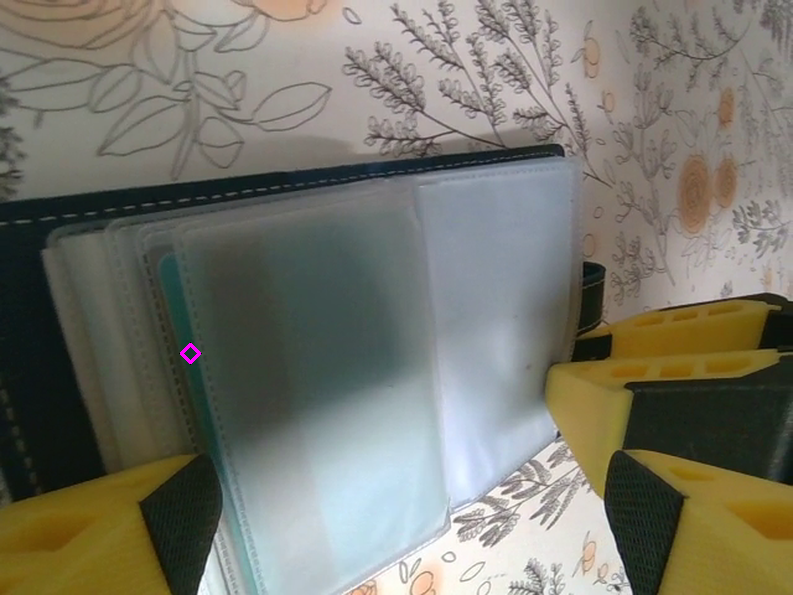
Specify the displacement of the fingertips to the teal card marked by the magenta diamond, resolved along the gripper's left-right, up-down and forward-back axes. The end effector reaches the teal card marked by the magenta diamond with its fingertips after moving 4.1 centimeters left, 2.4 centimeters up and 0.6 centimeters forward.
